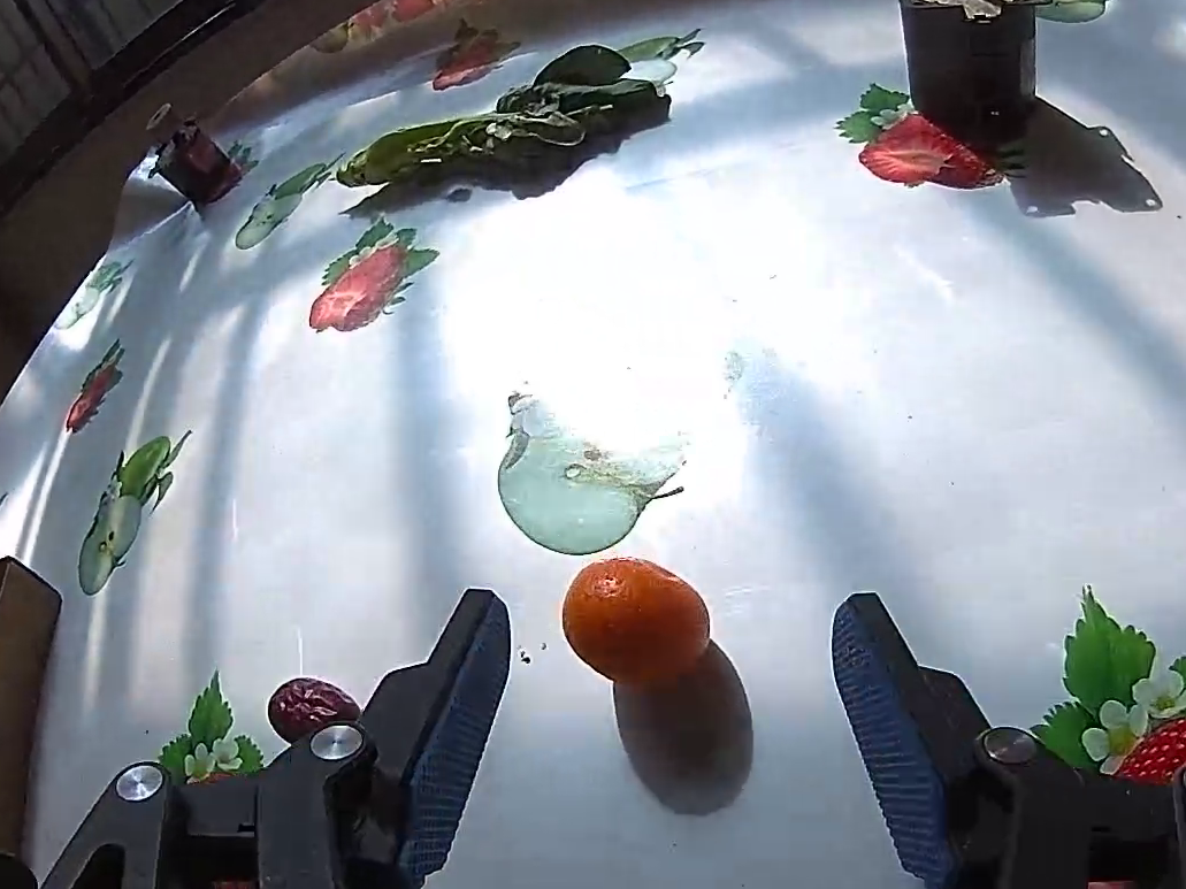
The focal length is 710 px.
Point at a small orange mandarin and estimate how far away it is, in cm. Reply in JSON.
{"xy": [634, 635], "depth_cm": 14.3}
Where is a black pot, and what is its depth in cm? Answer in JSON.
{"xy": [965, 46], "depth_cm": 23.0}
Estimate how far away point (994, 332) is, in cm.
19.6
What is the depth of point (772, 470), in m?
0.19
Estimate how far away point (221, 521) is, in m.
0.25
